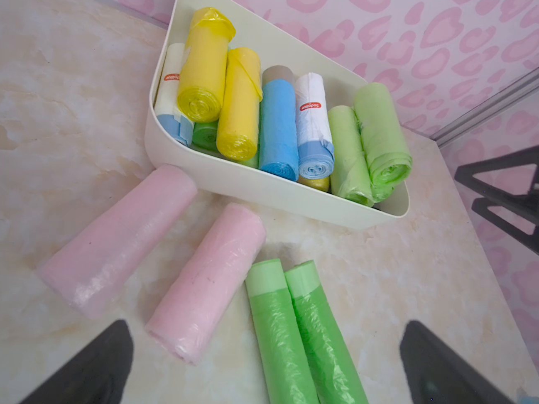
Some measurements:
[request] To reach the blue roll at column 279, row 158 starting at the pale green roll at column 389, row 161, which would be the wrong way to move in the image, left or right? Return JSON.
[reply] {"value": "right"}
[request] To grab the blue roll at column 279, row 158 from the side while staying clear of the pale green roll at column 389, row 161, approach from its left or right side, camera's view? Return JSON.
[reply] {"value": "left"}
